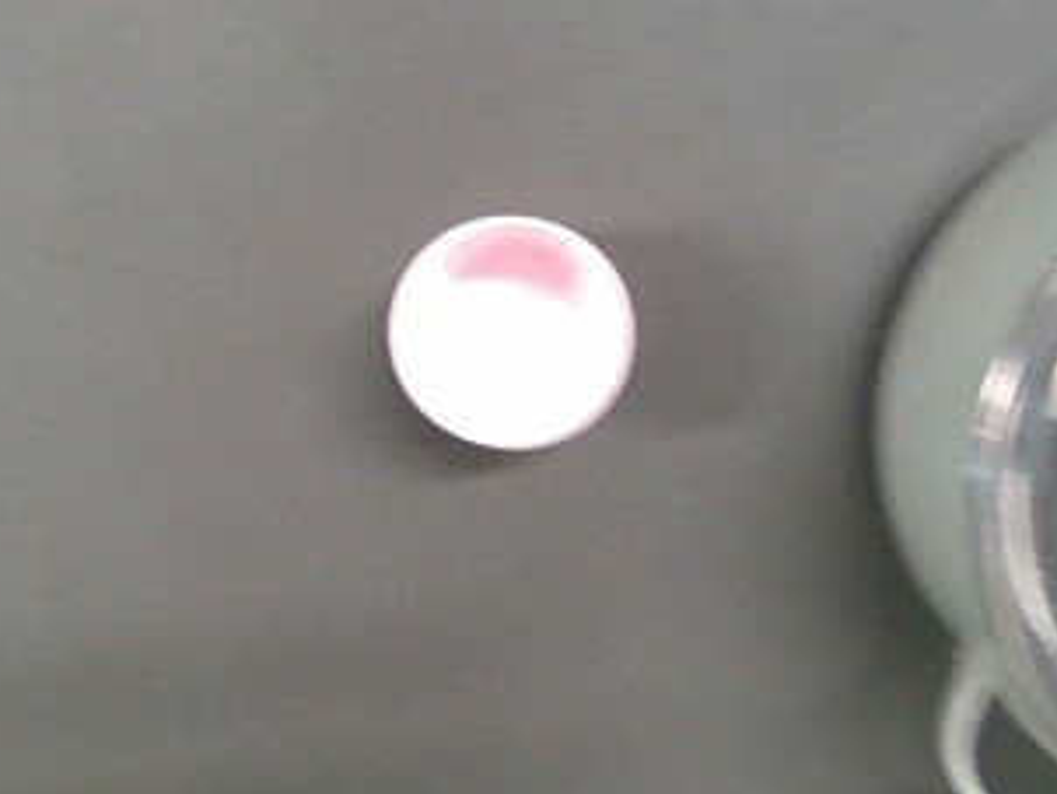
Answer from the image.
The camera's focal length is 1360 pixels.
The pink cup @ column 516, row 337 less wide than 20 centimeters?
Yes
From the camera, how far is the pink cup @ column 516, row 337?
20.2 inches
